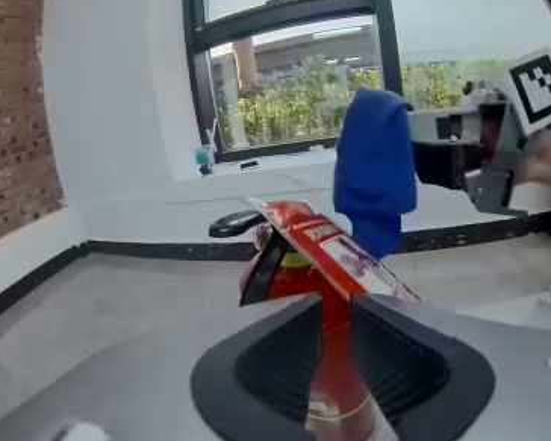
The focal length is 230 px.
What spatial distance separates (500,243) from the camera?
0.622 m

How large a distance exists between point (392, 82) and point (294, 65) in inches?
18.69

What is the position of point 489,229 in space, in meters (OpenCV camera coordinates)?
(0.791, 0.067, 0.631)

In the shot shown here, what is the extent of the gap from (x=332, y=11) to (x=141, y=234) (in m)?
1.412

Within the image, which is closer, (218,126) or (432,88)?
(432,88)

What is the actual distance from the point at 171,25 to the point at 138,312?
1.223m

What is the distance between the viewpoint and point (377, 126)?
0.171 metres

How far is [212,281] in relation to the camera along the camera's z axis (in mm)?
943

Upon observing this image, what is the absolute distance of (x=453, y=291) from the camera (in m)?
0.552

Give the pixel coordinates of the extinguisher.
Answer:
(330,255)

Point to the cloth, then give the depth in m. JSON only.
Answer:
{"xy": [376, 172], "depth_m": 0.183}

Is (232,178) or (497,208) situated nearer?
(497,208)

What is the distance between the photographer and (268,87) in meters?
1.018

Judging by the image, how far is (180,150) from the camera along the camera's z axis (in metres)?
0.997

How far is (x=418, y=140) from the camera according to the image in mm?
172

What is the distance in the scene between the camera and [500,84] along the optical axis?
11.6 centimetres

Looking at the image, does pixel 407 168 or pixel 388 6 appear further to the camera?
pixel 388 6

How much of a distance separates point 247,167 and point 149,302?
0.667 metres

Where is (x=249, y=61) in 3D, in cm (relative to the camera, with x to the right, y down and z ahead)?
(-16.6, -77.8, 99.2)
